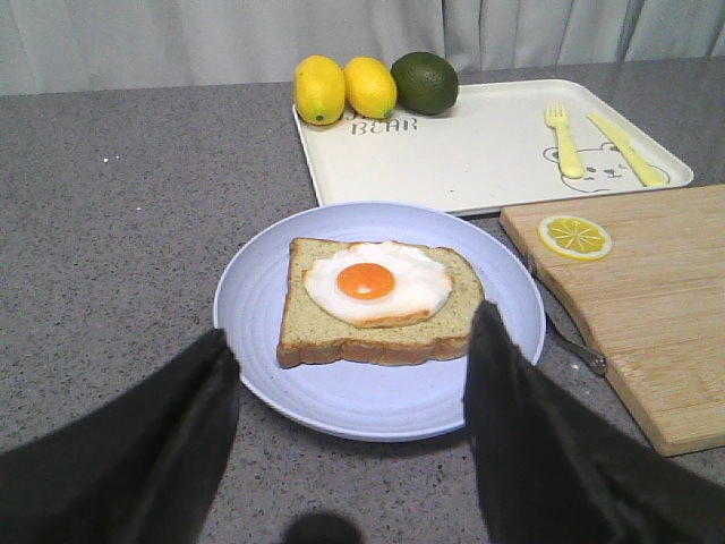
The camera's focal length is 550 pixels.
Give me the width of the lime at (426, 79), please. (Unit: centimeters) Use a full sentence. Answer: To fit around the lime at (426, 79), the fingers should spread 7.1 centimeters.
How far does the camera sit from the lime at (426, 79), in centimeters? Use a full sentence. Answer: The depth of the lime at (426, 79) is 63.8 centimeters.
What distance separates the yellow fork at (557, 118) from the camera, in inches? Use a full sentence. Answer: The yellow fork at (557, 118) lies at roughly 26.0 inches from the camera.
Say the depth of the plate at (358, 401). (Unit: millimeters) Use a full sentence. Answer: The camera is separated from the plate at (358, 401) by 351 millimeters.
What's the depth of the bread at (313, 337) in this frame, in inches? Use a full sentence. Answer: Seen from the camera, the bread at (313, 337) lies at a depth of 14.3 inches.
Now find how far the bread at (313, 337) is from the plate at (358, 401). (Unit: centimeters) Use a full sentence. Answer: The plate at (358, 401) and the bread at (313, 337) are 5.0 centimeters apart.
